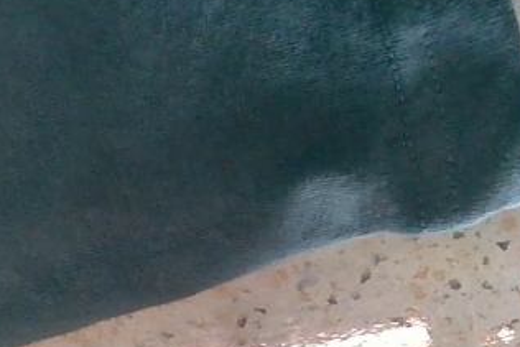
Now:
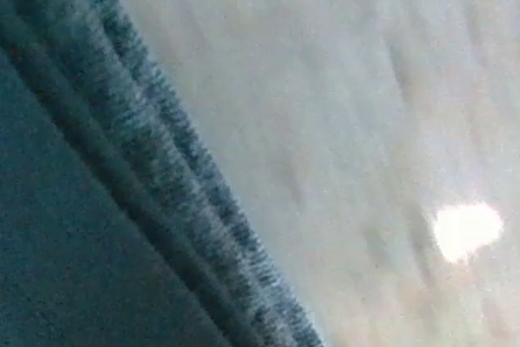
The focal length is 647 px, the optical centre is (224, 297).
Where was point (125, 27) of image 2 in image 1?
out of view
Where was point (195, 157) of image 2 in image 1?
out of view
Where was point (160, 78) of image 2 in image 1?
out of view
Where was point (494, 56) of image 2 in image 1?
out of view
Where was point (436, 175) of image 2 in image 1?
out of view
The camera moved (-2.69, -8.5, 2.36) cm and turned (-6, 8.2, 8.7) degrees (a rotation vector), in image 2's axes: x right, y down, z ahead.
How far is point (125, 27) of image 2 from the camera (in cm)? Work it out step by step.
Match in image 1: out of view, so can't triangulate
Estimated depth: about 5.8 cm
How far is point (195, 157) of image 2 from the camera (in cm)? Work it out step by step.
Match in image 1: out of view, so can't triangulate
Estimated depth: about 6.4 cm
